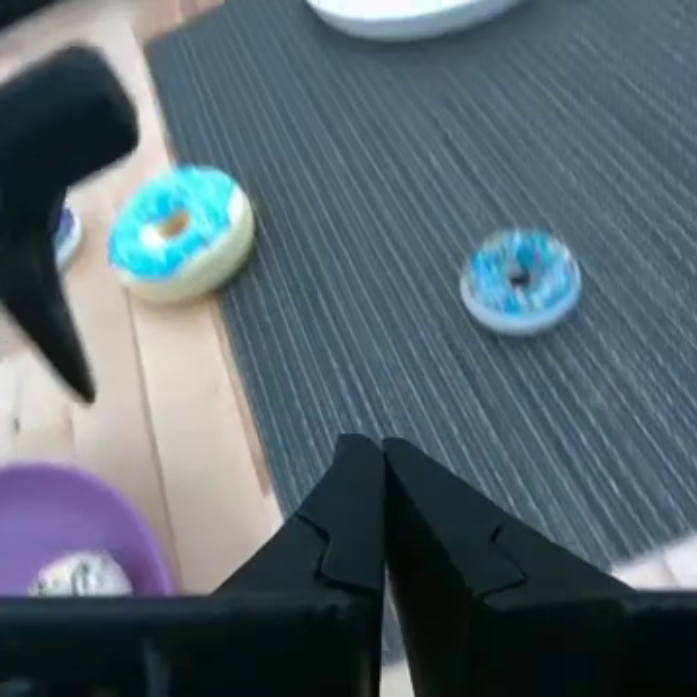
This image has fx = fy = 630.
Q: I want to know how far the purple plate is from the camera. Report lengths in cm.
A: 28.6
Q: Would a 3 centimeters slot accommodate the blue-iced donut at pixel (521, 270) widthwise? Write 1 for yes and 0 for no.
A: 0
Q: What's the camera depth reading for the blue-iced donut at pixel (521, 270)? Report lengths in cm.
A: 27.0
